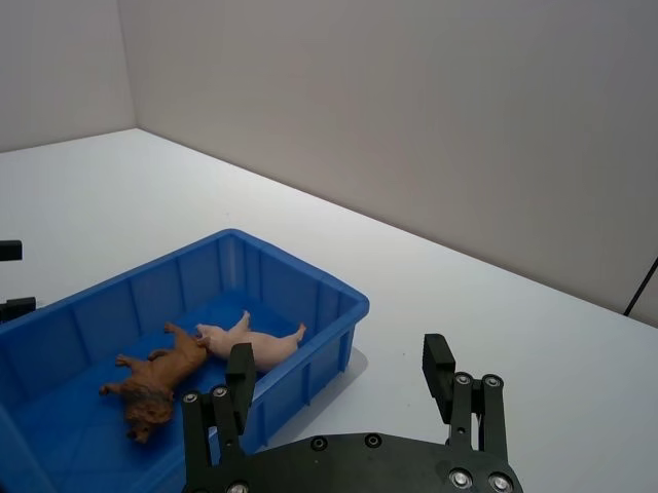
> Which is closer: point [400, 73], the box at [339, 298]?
The box at [339, 298].
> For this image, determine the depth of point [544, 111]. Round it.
About 17 inches.
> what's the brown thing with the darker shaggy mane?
a toy lion
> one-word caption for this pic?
Toys
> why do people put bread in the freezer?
Freezing slows mould and staling, so the bread keeps for longer.
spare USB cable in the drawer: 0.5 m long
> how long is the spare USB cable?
0.5 m
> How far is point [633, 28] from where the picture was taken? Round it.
About 14 inches.
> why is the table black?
It isn't, the table is white.
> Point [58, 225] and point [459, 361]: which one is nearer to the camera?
Point [459, 361].
